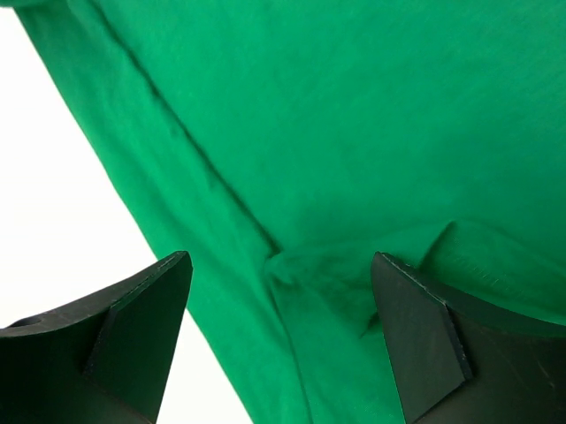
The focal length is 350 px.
With 18 centimetres more along my pointing direction, would I still be short of the green cloth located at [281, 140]?
Options: Yes | No
Answer: No
